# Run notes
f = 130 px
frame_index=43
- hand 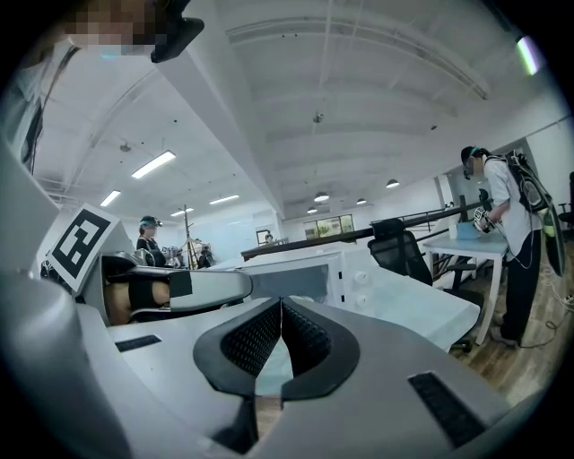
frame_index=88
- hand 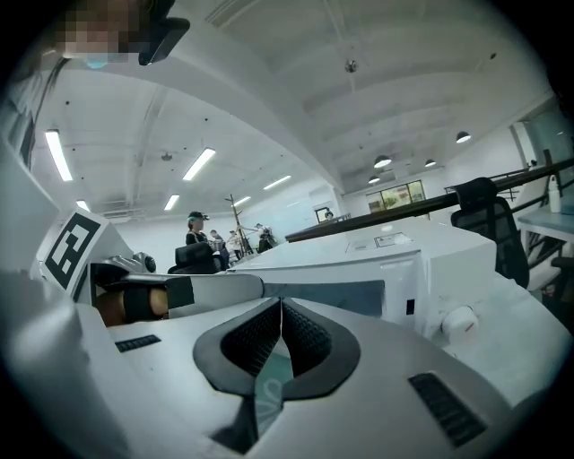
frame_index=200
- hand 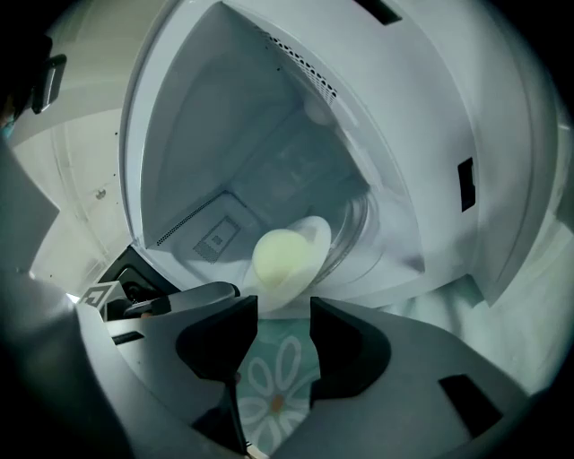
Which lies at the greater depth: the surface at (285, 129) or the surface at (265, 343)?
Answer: the surface at (285, 129)
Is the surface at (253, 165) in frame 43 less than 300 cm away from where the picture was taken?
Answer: yes
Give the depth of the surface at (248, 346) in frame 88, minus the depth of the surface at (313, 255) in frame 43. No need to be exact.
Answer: -34 cm
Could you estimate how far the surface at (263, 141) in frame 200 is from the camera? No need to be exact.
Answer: about 26 cm
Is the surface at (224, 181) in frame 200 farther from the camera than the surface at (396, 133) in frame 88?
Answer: no
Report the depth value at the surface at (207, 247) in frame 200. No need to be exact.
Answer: about 27 cm
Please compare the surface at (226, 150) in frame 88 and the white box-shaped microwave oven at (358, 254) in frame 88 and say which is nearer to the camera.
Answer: the white box-shaped microwave oven at (358, 254) in frame 88
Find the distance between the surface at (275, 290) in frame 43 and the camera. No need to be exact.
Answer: about 66 cm
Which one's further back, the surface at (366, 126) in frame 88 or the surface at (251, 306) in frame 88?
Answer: the surface at (366, 126) in frame 88
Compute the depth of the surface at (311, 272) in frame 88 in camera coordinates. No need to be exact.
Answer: about 18 cm
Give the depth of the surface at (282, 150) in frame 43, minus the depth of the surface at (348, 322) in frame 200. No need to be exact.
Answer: 325 cm
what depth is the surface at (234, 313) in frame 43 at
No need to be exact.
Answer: about 8 cm
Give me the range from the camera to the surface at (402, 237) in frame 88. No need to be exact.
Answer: about 16 cm
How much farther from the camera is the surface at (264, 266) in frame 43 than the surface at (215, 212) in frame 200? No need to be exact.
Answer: 10 cm
